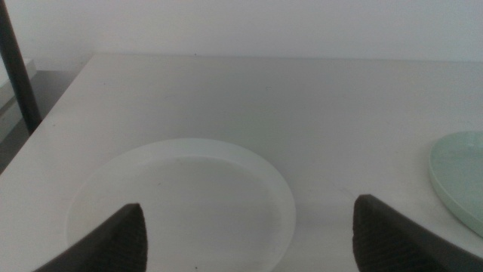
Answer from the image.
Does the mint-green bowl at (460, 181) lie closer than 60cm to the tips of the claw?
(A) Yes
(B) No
(A) Yes

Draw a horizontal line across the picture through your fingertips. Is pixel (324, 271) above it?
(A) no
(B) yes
(A) no

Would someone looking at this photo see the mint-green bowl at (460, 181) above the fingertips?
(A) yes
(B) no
(A) yes

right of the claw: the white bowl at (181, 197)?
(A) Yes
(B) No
(B) No

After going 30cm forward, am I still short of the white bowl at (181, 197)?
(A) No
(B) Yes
(A) No

